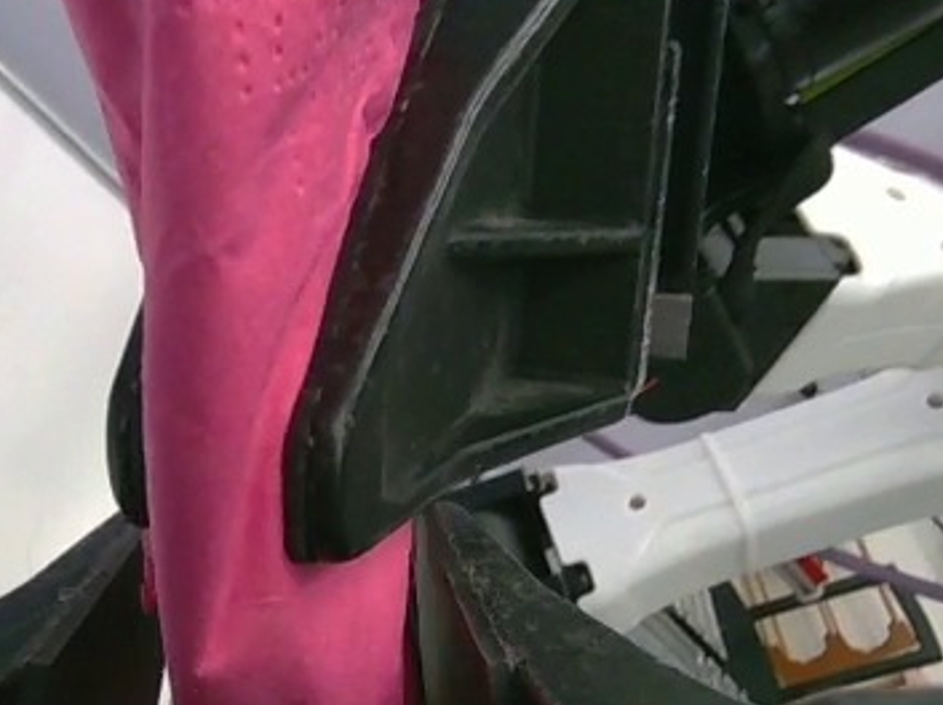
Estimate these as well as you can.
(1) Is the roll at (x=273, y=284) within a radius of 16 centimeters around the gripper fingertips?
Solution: Yes.
